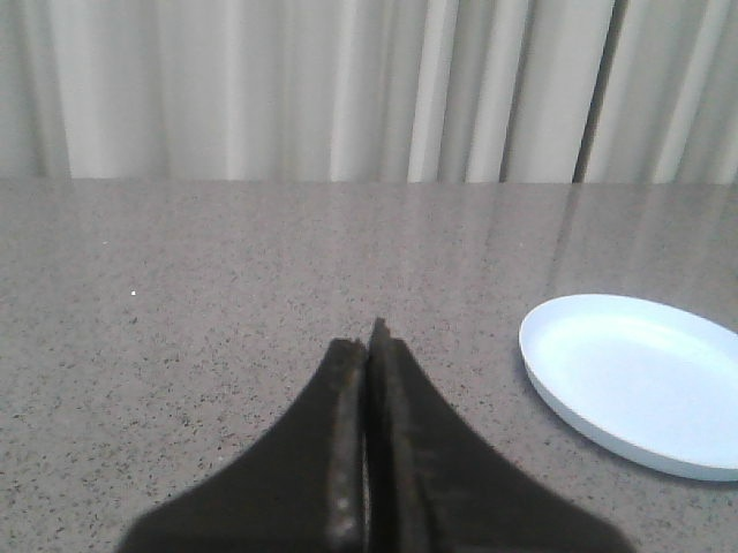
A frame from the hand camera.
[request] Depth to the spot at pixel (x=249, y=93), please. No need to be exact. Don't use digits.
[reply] sixty-nine centimetres
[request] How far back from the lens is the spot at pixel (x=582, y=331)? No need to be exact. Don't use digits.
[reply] forty-five centimetres
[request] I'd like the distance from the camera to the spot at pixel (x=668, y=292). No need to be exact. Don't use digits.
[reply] fifty-three centimetres
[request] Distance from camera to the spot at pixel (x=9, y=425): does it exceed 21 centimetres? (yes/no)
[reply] yes
